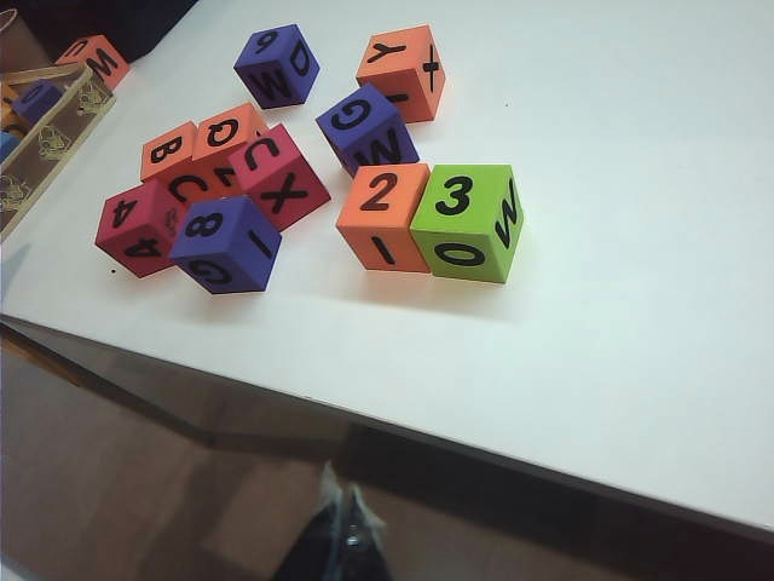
For an arm entering from the left edge of the camera's view, which of the orange block at (385, 194) or the purple cube at (226, 245) is first in line? The purple cube.
If the photo were rotated 180 degrees, would the purple cube at (226, 245) be to the left or right of the green block at (468, 218)? Right.
